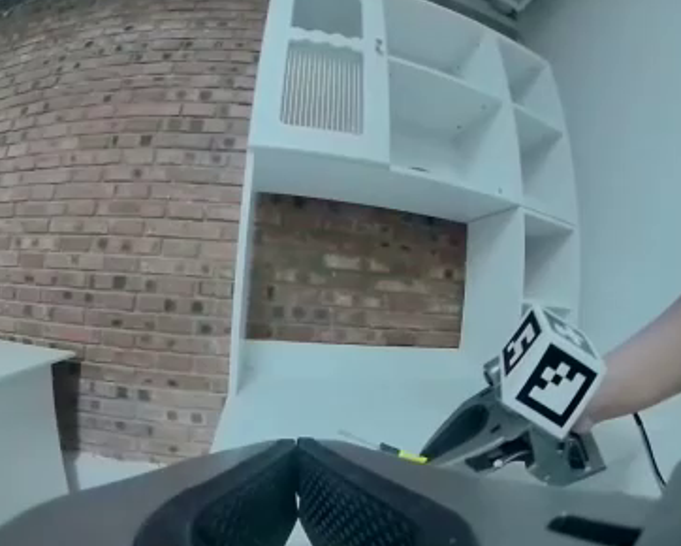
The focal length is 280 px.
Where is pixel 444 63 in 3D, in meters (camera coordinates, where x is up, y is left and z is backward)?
(0.815, -0.421, -0.980)

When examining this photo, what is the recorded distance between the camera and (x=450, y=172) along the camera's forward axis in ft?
3.21

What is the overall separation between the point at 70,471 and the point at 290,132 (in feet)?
4.20

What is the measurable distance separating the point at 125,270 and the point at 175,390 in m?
0.41

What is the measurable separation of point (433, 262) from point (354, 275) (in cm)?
30.2

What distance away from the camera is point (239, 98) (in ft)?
2.81

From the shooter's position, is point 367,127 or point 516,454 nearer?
point 516,454

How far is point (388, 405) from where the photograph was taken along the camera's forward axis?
578 millimetres

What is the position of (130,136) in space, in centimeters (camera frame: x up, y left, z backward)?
(47.5, 66.7, -74.9)

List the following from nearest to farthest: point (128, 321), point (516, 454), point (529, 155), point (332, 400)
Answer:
point (516, 454) → point (332, 400) → point (128, 321) → point (529, 155)

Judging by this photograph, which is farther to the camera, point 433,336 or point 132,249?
point 433,336

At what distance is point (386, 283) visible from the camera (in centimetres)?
95.3

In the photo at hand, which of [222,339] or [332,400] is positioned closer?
[332,400]

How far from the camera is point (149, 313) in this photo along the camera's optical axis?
73.4cm

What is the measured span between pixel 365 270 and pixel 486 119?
63.2 centimetres

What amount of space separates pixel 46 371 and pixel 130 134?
0.79 metres

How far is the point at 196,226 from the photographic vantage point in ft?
2.61

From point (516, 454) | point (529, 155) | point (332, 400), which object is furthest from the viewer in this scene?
point (529, 155)

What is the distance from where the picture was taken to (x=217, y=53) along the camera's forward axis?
33.29 inches

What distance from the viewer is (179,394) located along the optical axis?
0.74 metres

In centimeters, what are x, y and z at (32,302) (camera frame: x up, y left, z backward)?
(-6.4, 100.2, -61.0)

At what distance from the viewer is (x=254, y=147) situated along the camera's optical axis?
0.55 meters

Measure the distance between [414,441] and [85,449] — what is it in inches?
41.32
